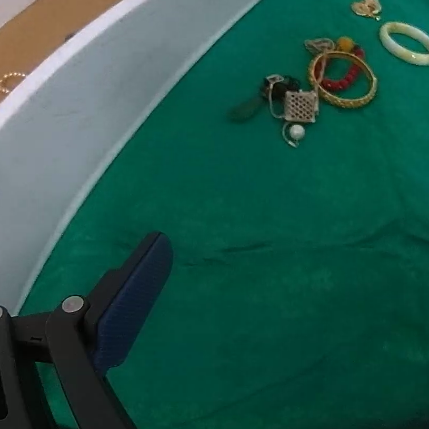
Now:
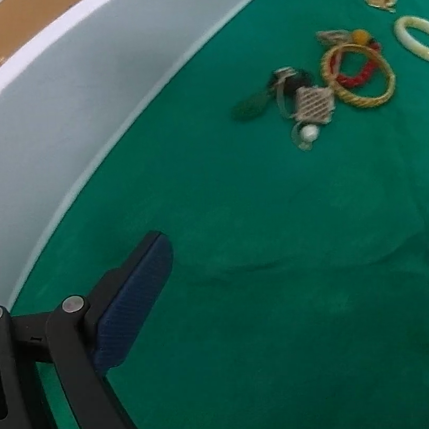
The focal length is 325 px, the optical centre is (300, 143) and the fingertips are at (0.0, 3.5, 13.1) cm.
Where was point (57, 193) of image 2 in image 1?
[71, 190]
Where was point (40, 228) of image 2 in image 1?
[57, 220]
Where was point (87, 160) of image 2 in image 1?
[98, 161]
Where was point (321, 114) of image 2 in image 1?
[307, 115]
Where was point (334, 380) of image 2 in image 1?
[319, 350]
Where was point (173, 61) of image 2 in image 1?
[173, 72]
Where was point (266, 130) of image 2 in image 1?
[258, 130]
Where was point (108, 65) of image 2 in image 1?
[115, 78]
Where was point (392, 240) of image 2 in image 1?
[372, 225]
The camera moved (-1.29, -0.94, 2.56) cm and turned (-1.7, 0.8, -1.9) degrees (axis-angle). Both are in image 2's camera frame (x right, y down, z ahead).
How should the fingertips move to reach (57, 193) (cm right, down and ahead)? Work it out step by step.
Match in image 1: (71, 190)
Lens distortion: too large to triangulate
Depth by eye ≈ 14.2 cm
Right of the camera ≈ -13.6 cm
Down from the camera ≈ 2.8 cm
From the fingertips = (right, down, depth) − fingertips = (-13.6, 2.8, 14.2) − (0.0, 3.5, 13.1) = (-13.6, -0.7, 1.1) cm
Would closing now pinch that exact spot? no
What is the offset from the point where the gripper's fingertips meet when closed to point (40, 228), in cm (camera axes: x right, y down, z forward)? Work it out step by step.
Match in image 1: (57, 220)
Lens distortion: too large to triangulate
Depth by eye ≈ 13.2 cm
Right of the camera ≈ -14.4 cm
Down from the camera ≈ 4.7 cm
From the fingertips = (right, down, depth) − fingertips = (-14.4, 4.7, 13.2) − (0.0, 3.5, 13.1) = (-14.4, 1.2, 0.1) cm
Would closing now pinch that exact spot? no
